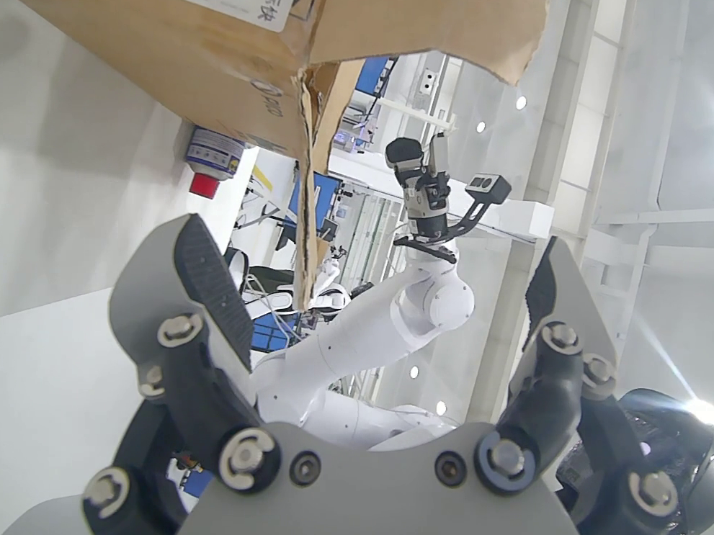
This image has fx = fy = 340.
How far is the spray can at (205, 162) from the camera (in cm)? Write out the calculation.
Actual span ≈ 6.5 cm
Endpoints: (185, 155), (234, 173)
Span in the image = √((234 - 185)² + (173 - 155)²) = 52 px
Depth = focal length × actual span / span in the image = 340 × 6.5 / 52 = 42.5 cm
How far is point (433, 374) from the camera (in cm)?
638.9
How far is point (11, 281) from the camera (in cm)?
22.2
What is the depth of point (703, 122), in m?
4.03
